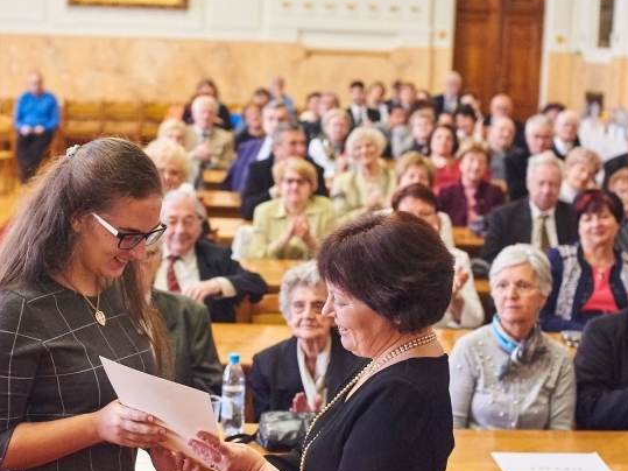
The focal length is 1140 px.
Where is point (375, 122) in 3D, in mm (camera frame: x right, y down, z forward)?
(784, -1432, 14619)

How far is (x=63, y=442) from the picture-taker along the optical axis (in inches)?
89.2

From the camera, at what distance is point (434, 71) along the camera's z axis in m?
18.4

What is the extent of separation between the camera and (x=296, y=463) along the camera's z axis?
2551 millimetres

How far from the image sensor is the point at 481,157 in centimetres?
875

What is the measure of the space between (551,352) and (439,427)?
224 centimetres

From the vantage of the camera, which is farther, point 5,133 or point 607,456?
point 5,133

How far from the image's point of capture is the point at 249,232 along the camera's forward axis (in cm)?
715

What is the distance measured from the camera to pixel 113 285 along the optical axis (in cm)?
254

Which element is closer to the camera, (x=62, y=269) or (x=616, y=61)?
(x=62, y=269)

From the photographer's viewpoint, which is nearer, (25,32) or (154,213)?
(154,213)

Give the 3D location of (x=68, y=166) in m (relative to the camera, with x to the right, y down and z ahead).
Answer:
(-0.52, -0.15, 2.38)

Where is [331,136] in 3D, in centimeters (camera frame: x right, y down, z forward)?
(17, -96, 1116)

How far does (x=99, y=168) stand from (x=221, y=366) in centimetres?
240

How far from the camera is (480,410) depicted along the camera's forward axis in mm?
4261

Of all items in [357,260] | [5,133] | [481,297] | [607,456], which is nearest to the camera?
[357,260]

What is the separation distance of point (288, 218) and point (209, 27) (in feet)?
37.7

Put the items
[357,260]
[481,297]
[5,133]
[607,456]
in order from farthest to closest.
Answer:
[5,133] → [481,297] → [607,456] → [357,260]

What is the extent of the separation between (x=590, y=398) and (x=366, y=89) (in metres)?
14.0

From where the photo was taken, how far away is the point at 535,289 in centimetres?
437

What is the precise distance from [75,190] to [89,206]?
4 cm

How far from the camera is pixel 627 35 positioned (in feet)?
53.3

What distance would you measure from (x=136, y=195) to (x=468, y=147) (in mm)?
6729
